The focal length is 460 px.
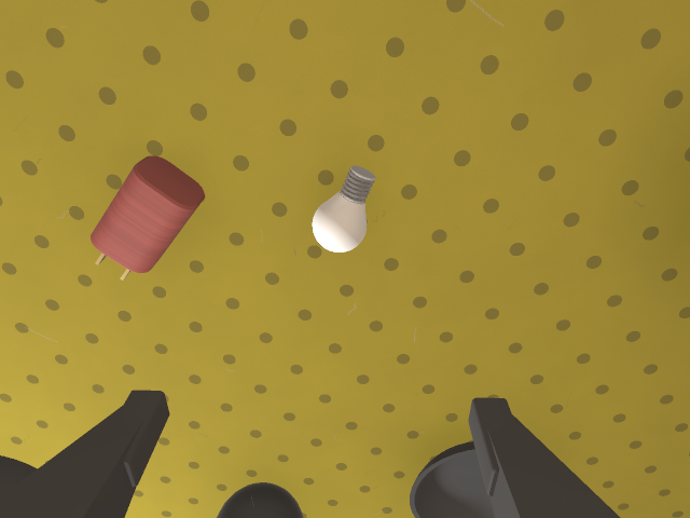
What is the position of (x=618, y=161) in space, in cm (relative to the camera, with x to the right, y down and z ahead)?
(11.8, -4.2, 20.0)

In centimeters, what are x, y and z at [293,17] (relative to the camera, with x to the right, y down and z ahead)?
(-2.0, -9.3, 17.8)

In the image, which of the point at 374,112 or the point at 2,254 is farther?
the point at 2,254

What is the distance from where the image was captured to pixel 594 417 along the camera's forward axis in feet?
0.893

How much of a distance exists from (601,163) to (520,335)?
9.5cm

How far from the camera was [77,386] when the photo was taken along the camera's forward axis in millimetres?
275

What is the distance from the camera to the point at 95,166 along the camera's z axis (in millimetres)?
210

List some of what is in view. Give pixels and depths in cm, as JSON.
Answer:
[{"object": "bulb", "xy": [344, 213], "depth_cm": 19.4}, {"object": "bowl", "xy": [452, 487], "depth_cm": 30.1}, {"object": "charger", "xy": [147, 215], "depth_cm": 19.0}]

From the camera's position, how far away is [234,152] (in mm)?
204

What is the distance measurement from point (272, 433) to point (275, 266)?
0.120 metres

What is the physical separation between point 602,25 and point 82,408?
33.2 centimetres

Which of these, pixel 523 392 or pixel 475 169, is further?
pixel 523 392

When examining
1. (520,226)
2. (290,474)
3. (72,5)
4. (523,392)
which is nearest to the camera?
(72,5)

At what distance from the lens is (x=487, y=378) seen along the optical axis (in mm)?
261

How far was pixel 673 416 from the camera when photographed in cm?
27.0

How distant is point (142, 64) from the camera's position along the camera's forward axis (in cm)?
18.8

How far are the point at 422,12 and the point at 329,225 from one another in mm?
89

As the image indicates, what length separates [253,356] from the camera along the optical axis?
260 mm
